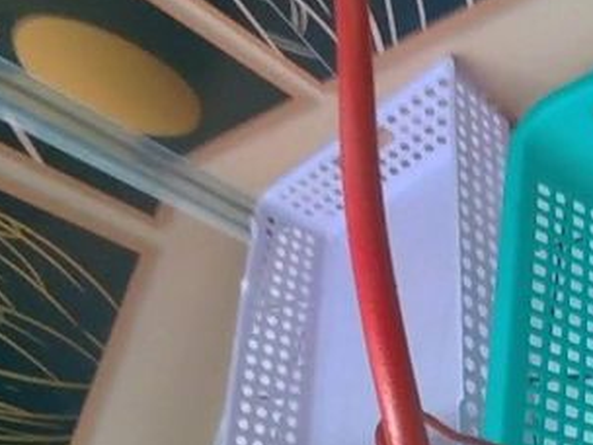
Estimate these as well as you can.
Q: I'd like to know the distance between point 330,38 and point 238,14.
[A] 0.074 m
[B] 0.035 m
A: [A] 0.074 m
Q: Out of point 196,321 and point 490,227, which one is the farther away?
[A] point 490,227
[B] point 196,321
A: [B] point 196,321
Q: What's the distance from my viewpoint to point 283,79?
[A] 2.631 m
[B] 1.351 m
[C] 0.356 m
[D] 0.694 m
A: [D] 0.694 m
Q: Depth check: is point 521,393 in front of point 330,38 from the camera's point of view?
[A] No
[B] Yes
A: [B] Yes
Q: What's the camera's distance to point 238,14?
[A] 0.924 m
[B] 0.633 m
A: [B] 0.633 m
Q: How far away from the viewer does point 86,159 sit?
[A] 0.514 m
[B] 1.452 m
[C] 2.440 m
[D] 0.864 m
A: [D] 0.864 m
